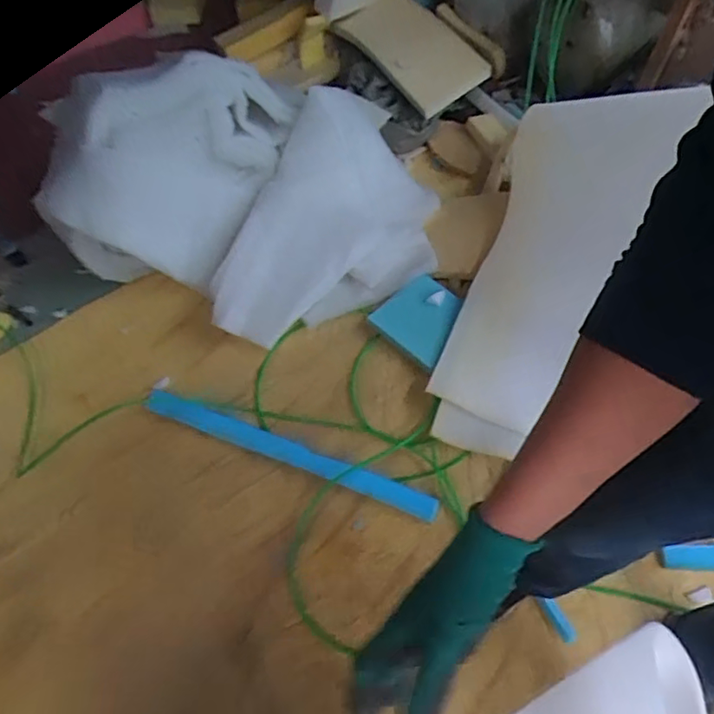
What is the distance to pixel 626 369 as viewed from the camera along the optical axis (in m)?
0.377

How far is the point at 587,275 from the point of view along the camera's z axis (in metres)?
1.300

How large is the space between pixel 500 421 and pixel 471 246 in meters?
0.495

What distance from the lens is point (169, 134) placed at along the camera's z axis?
1.392 metres

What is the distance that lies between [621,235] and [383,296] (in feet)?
1.968

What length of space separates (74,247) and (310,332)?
643 millimetres

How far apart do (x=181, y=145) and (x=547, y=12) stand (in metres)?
0.932

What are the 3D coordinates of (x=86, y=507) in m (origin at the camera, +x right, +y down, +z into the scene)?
(-0.652, 0.362, 1.359)

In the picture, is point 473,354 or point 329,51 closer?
point 473,354

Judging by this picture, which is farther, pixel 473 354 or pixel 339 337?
pixel 339 337

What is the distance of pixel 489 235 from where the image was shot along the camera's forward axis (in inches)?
60.89

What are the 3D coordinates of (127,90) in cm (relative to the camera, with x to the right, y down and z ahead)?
(-53.4, -62.1, 131.6)

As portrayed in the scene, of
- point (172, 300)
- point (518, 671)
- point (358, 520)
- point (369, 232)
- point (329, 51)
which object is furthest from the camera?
point (329, 51)

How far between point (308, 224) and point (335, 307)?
0.252 m

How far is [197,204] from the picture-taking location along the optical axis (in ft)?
5.093

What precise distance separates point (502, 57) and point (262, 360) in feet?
3.825

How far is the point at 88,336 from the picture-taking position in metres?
1.443

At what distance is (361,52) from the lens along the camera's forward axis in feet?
6.243

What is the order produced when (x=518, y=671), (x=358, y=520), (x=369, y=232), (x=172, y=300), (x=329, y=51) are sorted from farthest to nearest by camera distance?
(x=329, y=51), (x=369, y=232), (x=172, y=300), (x=358, y=520), (x=518, y=671)

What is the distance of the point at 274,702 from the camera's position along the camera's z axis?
1084 millimetres

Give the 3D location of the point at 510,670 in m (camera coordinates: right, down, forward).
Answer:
(0.297, 0.605, 1.090)

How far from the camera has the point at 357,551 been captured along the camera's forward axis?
121.9cm

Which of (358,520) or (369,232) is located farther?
(369,232)
